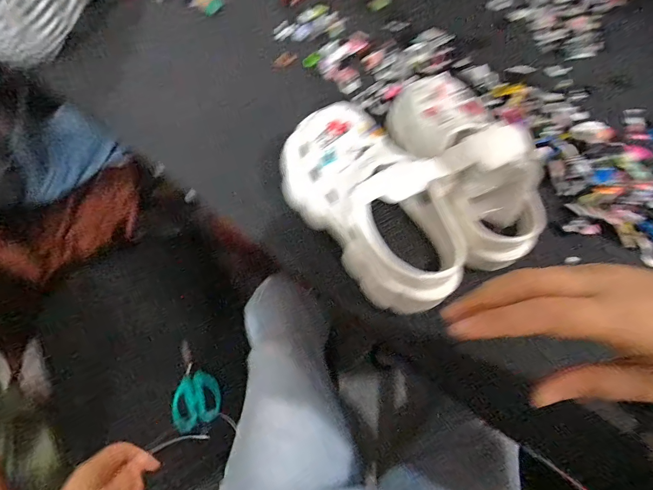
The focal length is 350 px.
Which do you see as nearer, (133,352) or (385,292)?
(385,292)

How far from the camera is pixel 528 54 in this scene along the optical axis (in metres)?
0.644

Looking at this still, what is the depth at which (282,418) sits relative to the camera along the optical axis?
505mm

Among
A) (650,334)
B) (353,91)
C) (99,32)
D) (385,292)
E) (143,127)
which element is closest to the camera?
(650,334)

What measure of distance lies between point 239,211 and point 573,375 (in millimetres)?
777

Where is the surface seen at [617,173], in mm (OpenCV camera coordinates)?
(396, -97, 479)

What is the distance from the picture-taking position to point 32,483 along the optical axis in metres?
0.665

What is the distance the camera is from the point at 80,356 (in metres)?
0.782

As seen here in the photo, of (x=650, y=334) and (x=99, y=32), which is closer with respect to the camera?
(x=650, y=334)

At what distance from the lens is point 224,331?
2.913 feet

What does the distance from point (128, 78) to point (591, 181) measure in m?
0.876

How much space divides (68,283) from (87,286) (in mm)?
36

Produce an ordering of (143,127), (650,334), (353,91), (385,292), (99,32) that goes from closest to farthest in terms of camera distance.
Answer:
(650,334) < (385,292) < (353,91) < (99,32) < (143,127)

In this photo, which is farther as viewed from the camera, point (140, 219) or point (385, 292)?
point (140, 219)

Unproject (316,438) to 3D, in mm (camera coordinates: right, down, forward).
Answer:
(-14, 270, 490)

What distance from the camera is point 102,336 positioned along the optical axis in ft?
2.638

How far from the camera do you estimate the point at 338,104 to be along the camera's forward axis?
0.440 m

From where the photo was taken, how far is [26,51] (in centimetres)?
48.8

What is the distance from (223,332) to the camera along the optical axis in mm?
888

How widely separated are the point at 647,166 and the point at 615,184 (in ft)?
0.227

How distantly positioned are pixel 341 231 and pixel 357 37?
400 millimetres

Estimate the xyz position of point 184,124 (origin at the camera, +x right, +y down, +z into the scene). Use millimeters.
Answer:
(-332, -280, 819)

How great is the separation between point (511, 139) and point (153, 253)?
800 millimetres
